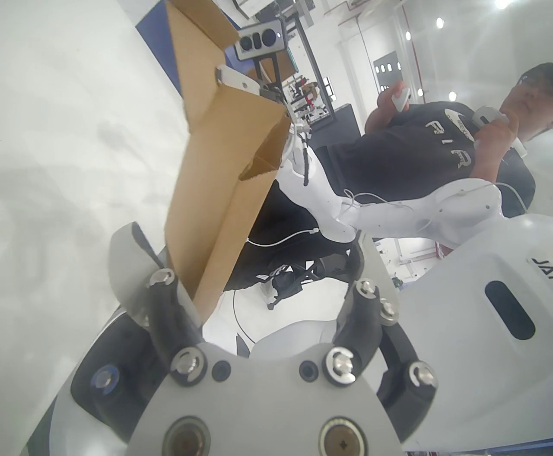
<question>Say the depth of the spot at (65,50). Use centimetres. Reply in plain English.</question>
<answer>Seen from the camera, the spot at (65,50) lies at a depth of 29.5 centimetres.</answer>
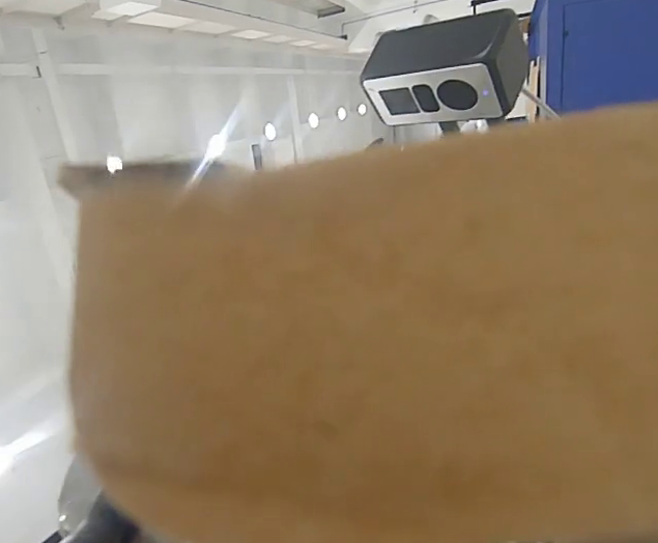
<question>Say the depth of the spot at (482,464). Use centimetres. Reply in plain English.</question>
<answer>Seen from the camera, the spot at (482,464) lies at a depth of 6.4 centimetres.</answer>
